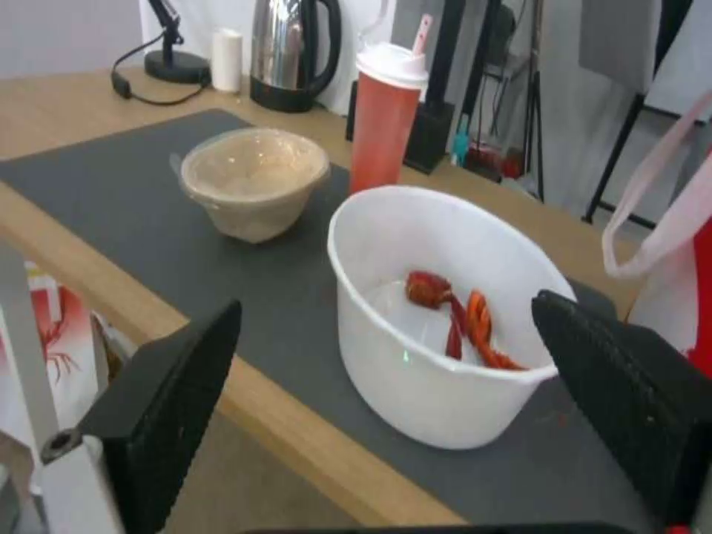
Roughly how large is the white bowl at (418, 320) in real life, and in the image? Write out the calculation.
Real size ≈ 23.2 cm
Edge pixels: (356, 388), (508, 225)
Apparent size = sqrt((508 - 356)^2 + (388 - 225)^2) = 223 px
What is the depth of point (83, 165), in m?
0.496
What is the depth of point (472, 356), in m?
0.398
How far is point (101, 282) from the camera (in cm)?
35.8
